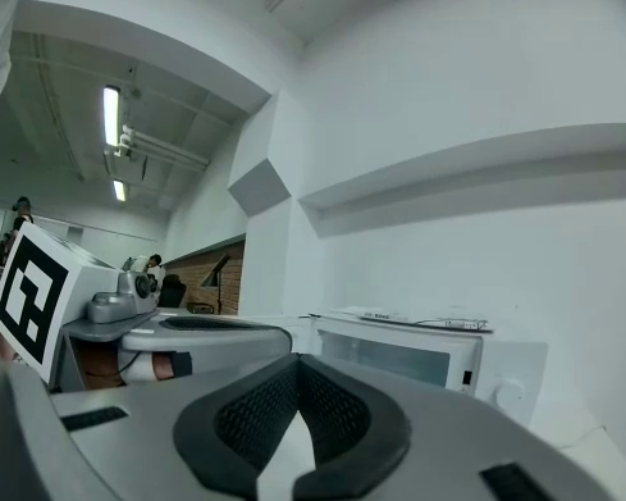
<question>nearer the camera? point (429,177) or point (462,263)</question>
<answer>point (462,263)</answer>
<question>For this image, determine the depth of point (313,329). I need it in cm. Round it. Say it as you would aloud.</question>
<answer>forty-two centimetres</answer>
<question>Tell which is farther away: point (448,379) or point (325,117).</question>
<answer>point (325,117)</answer>
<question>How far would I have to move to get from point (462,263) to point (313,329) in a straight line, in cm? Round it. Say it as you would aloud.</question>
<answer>forty-nine centimetres</answer>
